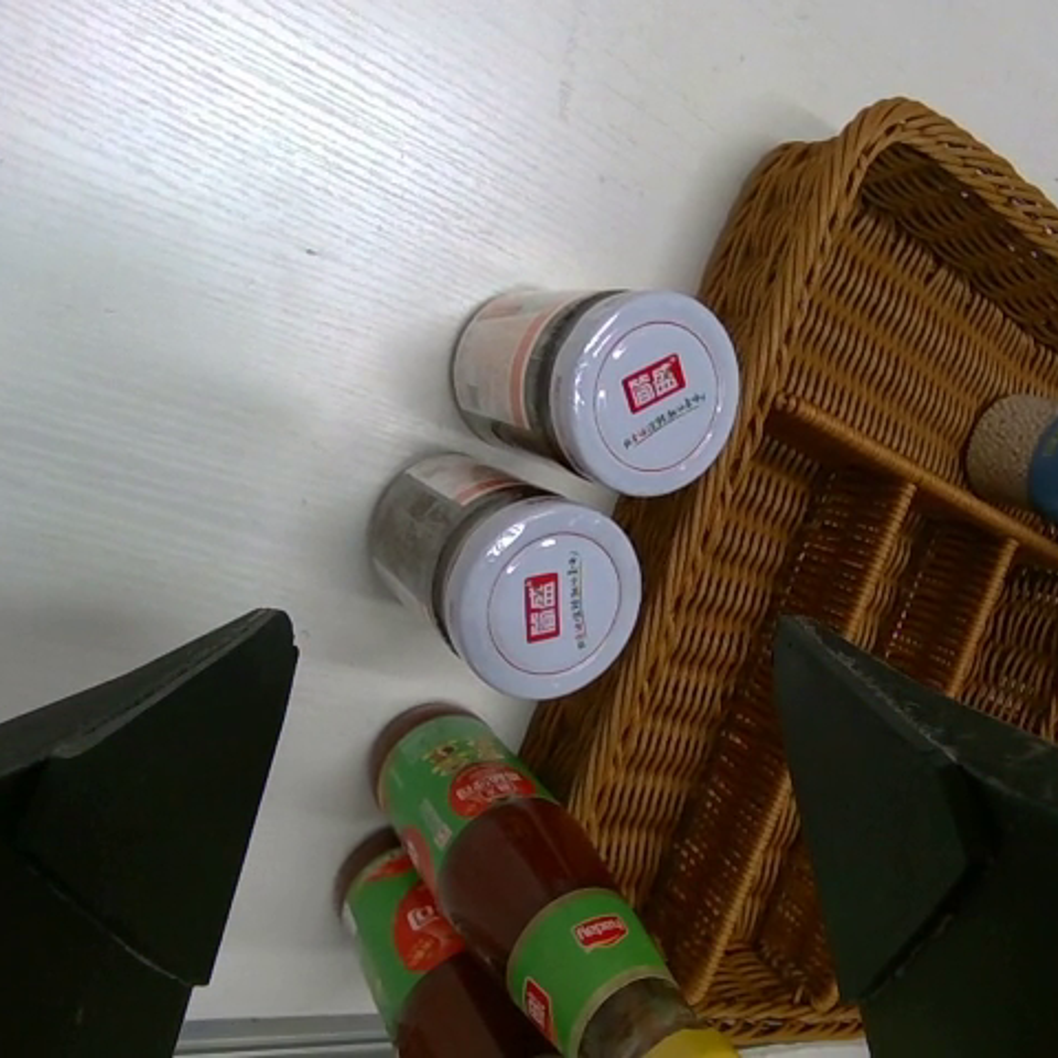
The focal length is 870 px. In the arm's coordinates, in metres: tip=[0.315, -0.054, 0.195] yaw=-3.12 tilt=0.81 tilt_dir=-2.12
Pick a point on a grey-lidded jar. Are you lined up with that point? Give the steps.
Grey-lidded jar: at (523, 574)
Where the gripper would land, going straight down: (289, 481)
Error right in the picture: about 0.044 m
Error up in the picture: about -0.017 m
Picture right, in the arm's axes = (cos(yaw), sin(yaw)) = (cos(-3.12), sin(-3.12)) = (-1.000, -0.022)
Picture up, in the arm's axes = (-sin(yaw), cos(yaw)) = (0.022, -1.000)
Move = error right * picture right + error up * picture up = 0.044 * (-1.000, -0.022) + (-0.017) * (0.022, -1.000) = (-0.044, 0.016) m
Target = tip + move = (0.315, -0.054) + (-0.044, 0.016) = (0.271, -0.038) m
Distance to move = sqrt((-0.044)^2 + 0.016^2) = 0.047 m
Lined up (within 0.02 m)? 0.047 >= 0.02, so no
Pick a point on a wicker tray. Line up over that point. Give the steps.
Wicker tray: at (895, 285)
Where the gripper would land, going straight down: (289, 481)
Error right in the picture: about 0.282 m
Error up in the picture: about 0.073 m
Picture right, in the arm's axes = (cos(yaw), sin(yaw)) = (cos(-3.12), sin(-3.12)) = (-1.000, -0.022)
Picture up, in the arm's axes = (-sin(yaw), cos(yaw)) = (0.022, -1.000)
Move = error right * picture right + error up * picture up = 0.282 * (-1.000, -0.022) + 0.073 * (0.022, -1.000) = (-0.280, -0.079) m
Target = tip + move = (0.315, -0.054) + (-0.280, -0.079) = (0.035, -0.133) m
Distance to move = sqrt((-0.280)^2 + (-0.079)^2) = 0.291 m
Lined up before the move (within 0.02 m)? 0.291 >= 0.02, so no
